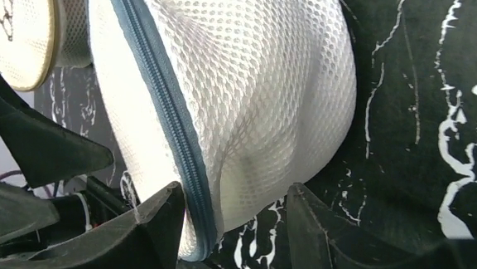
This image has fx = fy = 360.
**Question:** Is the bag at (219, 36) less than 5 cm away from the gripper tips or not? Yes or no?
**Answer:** No

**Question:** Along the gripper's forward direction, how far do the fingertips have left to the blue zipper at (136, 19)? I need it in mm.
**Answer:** 30 mm

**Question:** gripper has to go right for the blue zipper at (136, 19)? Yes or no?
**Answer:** No

